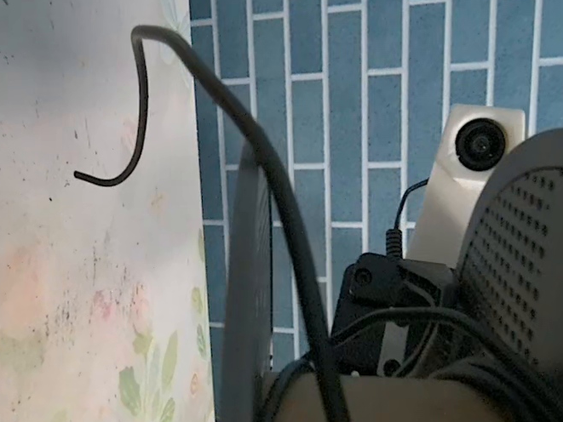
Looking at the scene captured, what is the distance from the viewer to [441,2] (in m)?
0.60

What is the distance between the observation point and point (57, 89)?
0.34 meters

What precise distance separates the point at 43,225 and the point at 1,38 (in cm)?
10.0

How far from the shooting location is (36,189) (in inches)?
12.63

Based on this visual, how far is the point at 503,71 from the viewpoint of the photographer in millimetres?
599

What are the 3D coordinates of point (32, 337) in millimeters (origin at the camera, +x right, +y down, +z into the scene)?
(-144, 68, 316)

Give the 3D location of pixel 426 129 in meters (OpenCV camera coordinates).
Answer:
(0.149, -0.078, 0.624)

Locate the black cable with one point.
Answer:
(267, 157)

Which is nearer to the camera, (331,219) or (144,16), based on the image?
(144,16)

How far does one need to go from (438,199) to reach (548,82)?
1.288 ft

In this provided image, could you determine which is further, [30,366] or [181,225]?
[181,225]

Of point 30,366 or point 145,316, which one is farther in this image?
point 145,316

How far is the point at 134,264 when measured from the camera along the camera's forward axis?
0.45 m

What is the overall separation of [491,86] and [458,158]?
373mm

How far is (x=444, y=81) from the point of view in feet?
2.01

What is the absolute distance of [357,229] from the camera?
658 mm

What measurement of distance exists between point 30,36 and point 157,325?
26.4 centimetres

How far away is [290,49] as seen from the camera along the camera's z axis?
0.63m
